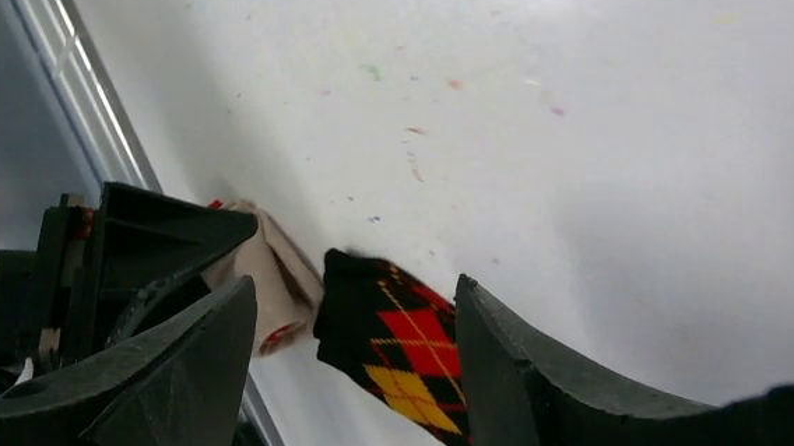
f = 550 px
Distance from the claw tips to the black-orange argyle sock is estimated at 12.8 centimetres.
